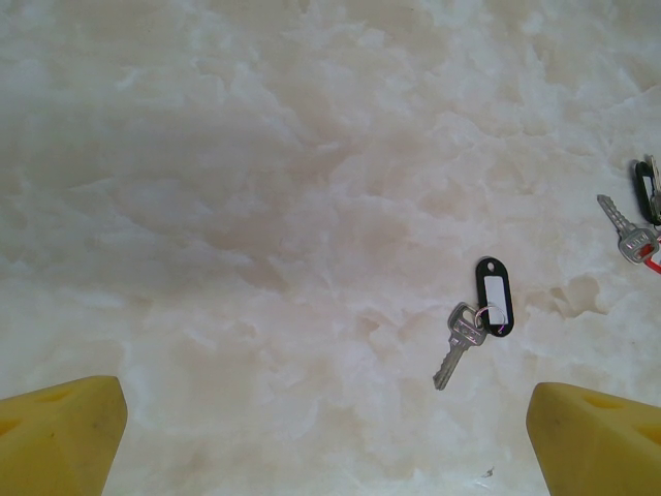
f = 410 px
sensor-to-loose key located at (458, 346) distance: 9.4 inches
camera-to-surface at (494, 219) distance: 10.3 inches
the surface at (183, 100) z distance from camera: 9.0 inches
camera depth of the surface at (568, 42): 12.1 inches
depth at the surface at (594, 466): 2.9 inches
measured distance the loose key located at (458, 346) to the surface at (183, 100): 8.4 inches
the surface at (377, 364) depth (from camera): 8.9 inches
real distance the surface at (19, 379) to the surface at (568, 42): 16.3 inches
